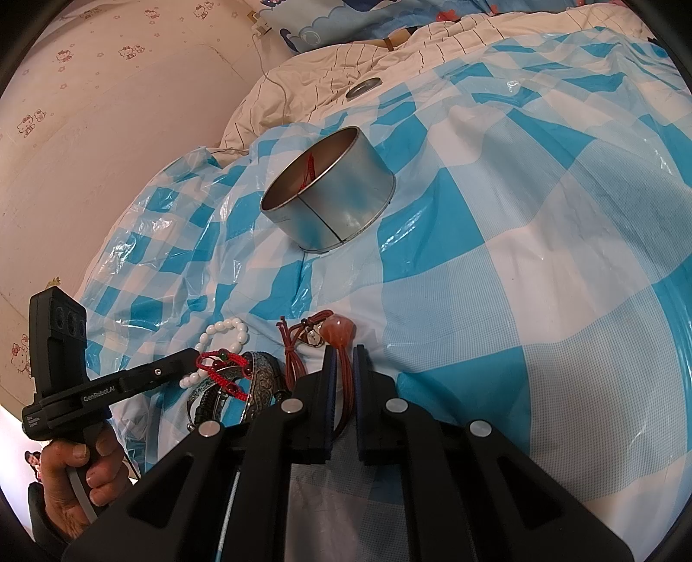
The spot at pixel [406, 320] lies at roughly 4.3 inches from the camera.
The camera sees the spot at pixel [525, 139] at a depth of 3.4 inches.
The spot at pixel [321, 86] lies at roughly 25.7 inches from the camera.
